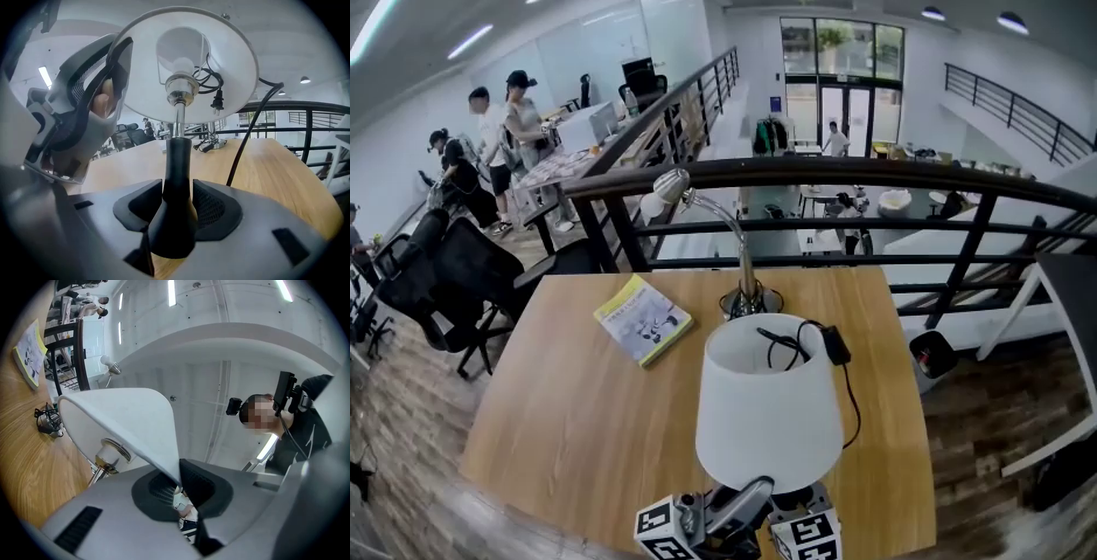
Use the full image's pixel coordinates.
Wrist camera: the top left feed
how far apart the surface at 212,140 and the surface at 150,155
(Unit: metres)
0.395 m
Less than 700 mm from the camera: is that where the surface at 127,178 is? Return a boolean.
true
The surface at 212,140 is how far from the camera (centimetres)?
45.4 cm
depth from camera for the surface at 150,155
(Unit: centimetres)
50.8 cm
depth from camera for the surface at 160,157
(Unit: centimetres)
45.7 cm
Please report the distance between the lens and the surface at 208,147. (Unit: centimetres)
40.4 cm
